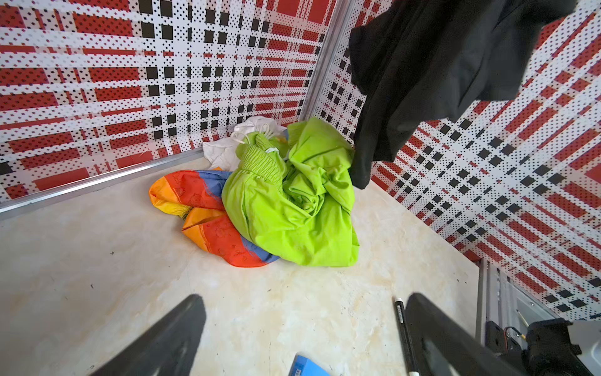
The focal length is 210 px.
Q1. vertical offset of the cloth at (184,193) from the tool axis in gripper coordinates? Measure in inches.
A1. 3.6 down

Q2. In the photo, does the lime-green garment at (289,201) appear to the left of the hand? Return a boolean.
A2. true

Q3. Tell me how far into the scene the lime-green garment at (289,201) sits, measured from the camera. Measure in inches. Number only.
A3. 13.4

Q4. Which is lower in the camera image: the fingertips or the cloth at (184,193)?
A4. the fingertips

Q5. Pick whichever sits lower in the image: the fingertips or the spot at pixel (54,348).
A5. the spot at pixel (54,348)

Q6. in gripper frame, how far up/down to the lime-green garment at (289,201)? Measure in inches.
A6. 3.4 down

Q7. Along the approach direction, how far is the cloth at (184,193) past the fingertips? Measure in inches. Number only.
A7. 10.5

